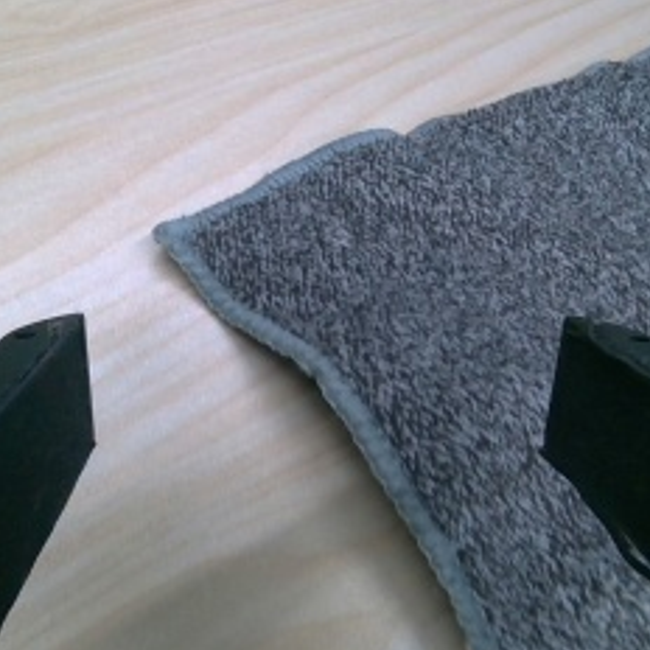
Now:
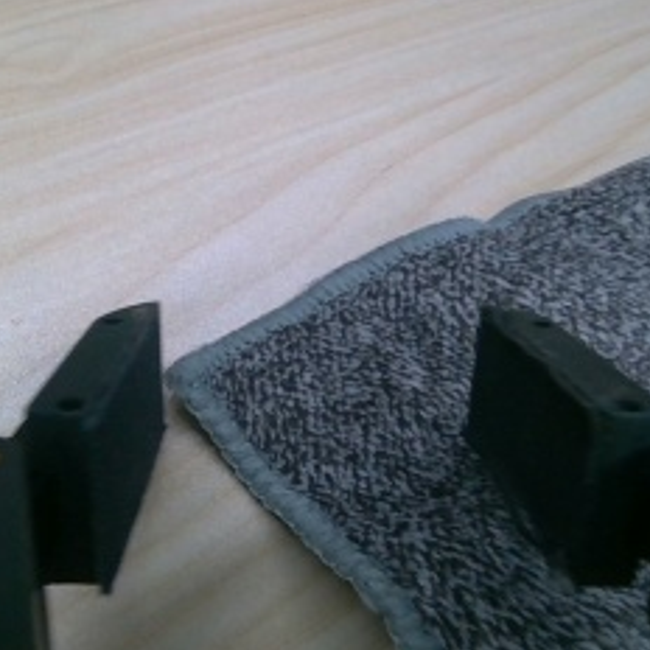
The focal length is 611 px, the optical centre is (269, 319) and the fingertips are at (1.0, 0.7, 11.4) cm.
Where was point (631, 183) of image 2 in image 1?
[514, 104]
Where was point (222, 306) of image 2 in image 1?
[195, 191]
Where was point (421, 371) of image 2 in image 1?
[348, 235]
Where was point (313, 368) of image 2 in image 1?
[265, 229]
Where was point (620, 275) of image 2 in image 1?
[502, 169]
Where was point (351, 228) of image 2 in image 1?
[296, 138]
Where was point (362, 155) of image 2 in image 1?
[305, 87]
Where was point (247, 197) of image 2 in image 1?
[214, 116]
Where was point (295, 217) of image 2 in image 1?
[252, 130]
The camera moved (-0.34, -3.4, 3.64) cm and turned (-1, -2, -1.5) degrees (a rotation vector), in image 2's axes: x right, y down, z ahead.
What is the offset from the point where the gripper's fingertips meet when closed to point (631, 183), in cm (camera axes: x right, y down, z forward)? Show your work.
In image 1: (514, 104)
Lens distortion: small
Without the rotation = (514, 104) rotated by (1, 2, 1.5) degrees = (547, 96)
Shift in y = 96 - 183 = -87 px
Pixels from centre = 96 - 319 = -223 px
Depth = (focal length * move down - pixels from centre * move ahead) / shift = (611 * (-3.4) - (-223) * 3.64) / (-87) = (-2077.4 - (-811.72)) / (-87) = -1265.68 / (-87) = 14.5 cm
Right of the camera: about 8.7 cm
Down from the camera: about -3.3 cm
Offset = (right, down, depth) - fingertips = (8.7, -3.3, 14.5) - (1.0, 0.7, 11.4) = (7.7, -4.0, 3.1) cm
Between the fingers? no
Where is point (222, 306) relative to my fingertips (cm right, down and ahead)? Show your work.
In image 1: (195, 191)
Lens distortion: small
Without the rotation = (195, 191) rotated by (1, 2, 1.5) degrees = (220, 179)
Shift in y = 179 - 306 = -127 px
Pixels from centre = 179 - 319 = -140 px
Depth = (focal length * move down - pixels from centre * move ahead) / shift = (611 * (-3.4) - (-140) * 3.64) / (-127) = (-2077.4 - (-509.6)) / (-127) = -1567.8 / (-127) = 12.3 cm
Right of the camera = (x - centre x) * depth / focal length = (222 - 269) * 12.3 / 611 = -0.9 cm
Down from the camera = (y - centre y) * depth / focal length = (306 - 319) * 12.3 / 611 = -0.3 cm
Offset = (right, down, depth) - fingertips = (-0.9, -0.3, 12.3) - (1.0, 0.7, 11.4) = (-1.9, -1.0, 0.9) cm
Between the fingers? maybe
